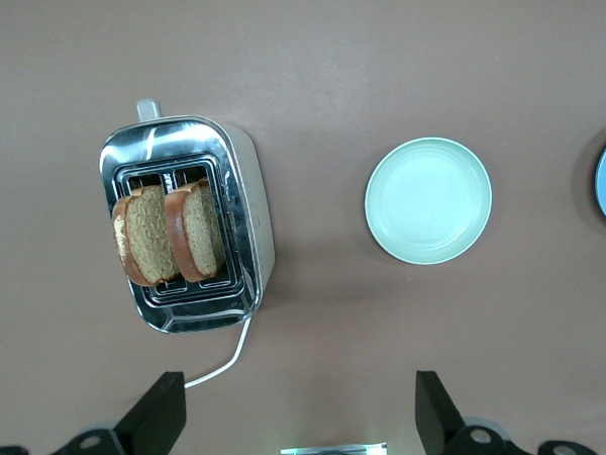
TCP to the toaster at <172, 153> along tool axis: 27 centimeters.
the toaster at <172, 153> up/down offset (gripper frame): 12 centimeters up.
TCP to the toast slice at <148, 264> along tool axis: 26 centimeters.
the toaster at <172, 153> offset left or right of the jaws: 16 centimeters left.
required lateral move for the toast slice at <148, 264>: Left.
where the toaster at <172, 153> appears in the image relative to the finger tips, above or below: Above.
